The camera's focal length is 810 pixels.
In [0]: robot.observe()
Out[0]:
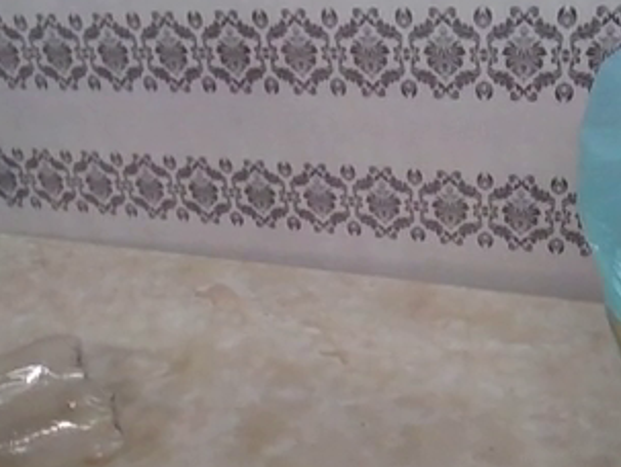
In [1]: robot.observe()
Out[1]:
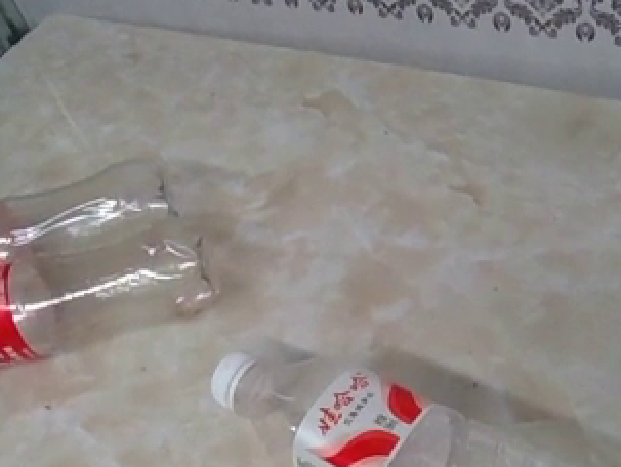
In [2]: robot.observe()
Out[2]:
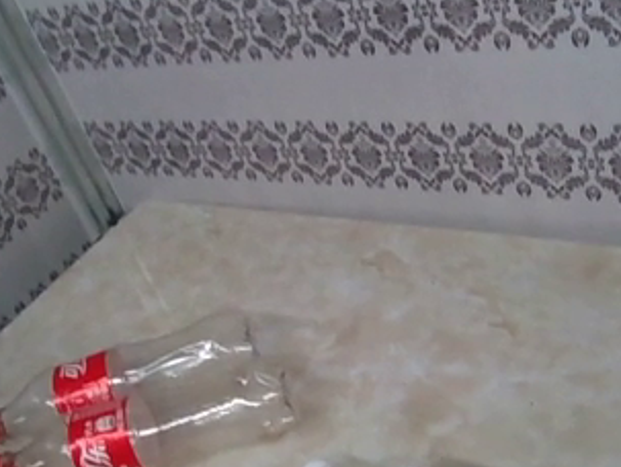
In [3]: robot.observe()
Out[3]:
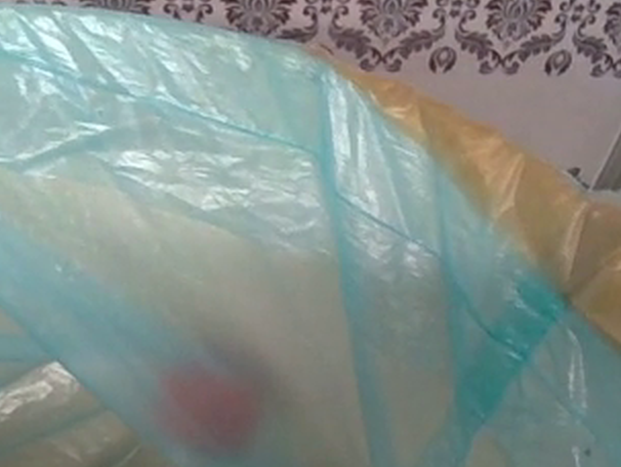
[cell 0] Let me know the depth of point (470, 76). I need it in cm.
The photo places point (470, 76) at a depth of 62.4 cm.

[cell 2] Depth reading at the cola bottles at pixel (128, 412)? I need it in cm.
Measured from the camera, the cola bottles at pixel (128, 412) are 57.7 cm away.

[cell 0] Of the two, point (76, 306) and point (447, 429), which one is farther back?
From the camera's viewpoint, the farther of point (76, 306) and point (447, 429) is point (76, 306).

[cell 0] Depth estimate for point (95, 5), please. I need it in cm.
Point (95, 5) lies at roughly 71.9 cm from the camera.

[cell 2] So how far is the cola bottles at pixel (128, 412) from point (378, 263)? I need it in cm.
From the cola bottles at pixel (128, 412) to point (378, 263) it is 27.3 cm.

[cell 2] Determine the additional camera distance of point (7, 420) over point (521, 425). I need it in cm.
Seen from the camera, point (7, 420) lies further off than point (521, 425) by about 11.5 cm.

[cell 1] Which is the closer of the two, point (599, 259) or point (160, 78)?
In the depth comparison of point (599, 259) and point (160, 78), the closer one is point (599, 259).

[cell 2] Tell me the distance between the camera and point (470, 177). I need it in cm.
Point (470, 177) is at a depth of 71.3 cm.

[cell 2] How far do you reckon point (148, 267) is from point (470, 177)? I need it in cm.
The 3D distance between point (148, 267) and point (470, 177) comes to 35.1 cm.

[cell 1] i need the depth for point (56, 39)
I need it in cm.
Point (56, 39) lies at roughly 80.6 cm from the camera.

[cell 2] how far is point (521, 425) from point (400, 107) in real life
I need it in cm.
The Euclidean distance from point (400, 107) to point (521, 425) measures 30.2 cm.

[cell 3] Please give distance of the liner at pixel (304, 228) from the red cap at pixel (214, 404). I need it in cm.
The real-world distance between the liner at pixel (304, 228) and the red cap at pixel (214, 404) is approximately 5.5 cm.

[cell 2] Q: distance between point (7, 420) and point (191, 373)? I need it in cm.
The straight-line distance between point (7, 420) and point (191, 373) is 16.5 cm.

